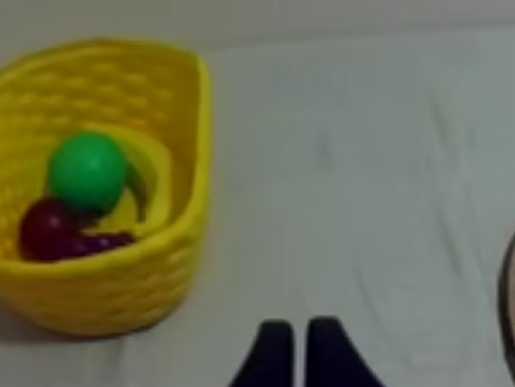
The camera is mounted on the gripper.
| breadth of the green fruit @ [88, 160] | 0.06 m |
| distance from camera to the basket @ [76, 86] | 0.53 m |
